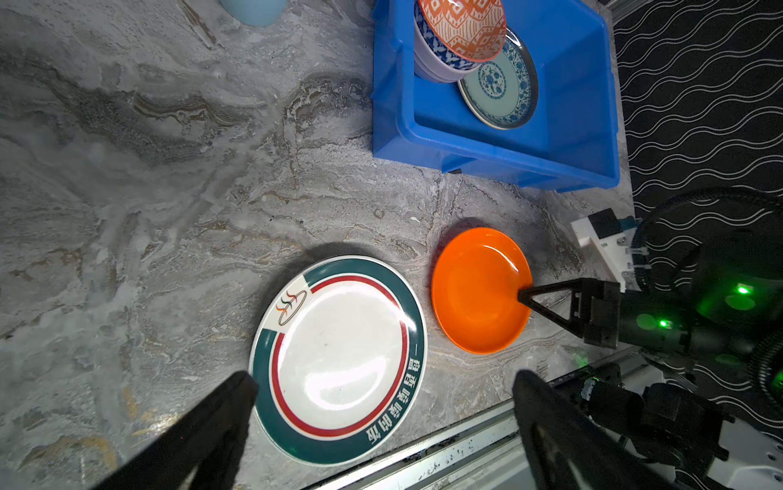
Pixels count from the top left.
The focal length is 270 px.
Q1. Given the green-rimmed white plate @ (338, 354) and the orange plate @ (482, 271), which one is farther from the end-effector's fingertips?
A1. orange plate

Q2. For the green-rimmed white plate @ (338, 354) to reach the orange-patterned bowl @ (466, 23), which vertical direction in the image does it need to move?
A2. up

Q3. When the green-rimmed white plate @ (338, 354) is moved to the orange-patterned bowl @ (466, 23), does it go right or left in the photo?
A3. right

